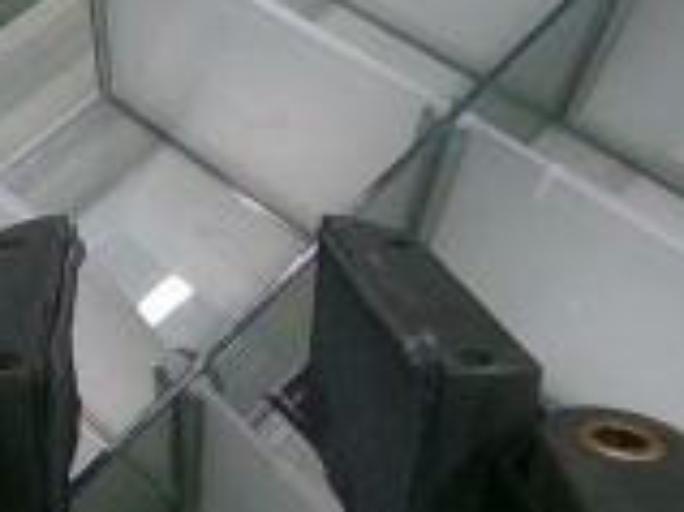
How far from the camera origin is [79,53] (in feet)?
0.568

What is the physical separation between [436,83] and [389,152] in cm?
5.4

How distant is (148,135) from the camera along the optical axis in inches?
6.52

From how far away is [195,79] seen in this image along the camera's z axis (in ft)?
0.485

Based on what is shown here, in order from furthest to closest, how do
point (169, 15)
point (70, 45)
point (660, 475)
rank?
point (70, 45) → point (169, 15) → point (660, 475)

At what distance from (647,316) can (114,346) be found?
6.5 cm

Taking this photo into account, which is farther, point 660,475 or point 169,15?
point 169,15

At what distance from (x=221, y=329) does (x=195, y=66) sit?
0.041 metres

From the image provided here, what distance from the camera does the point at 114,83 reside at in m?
0.164

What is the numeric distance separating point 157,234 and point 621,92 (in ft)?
0.259

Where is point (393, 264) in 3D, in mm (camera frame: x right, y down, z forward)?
(4, 1, 82)

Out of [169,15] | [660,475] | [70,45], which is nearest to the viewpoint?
[660,475]

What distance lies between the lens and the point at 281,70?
13.4cm

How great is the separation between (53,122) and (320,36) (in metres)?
0.062

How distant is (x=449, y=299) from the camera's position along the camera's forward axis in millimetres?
75

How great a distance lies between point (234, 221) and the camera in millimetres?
158

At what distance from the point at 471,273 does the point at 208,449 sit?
48 mm

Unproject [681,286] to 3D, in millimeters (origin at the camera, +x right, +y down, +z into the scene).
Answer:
(37, 4, 117)

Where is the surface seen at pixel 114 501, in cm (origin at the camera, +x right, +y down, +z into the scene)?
(-2.3, 2.5, 9.0)

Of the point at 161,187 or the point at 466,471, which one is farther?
the point at 161,187

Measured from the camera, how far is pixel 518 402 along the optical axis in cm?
6.5

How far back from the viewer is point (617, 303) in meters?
0.125
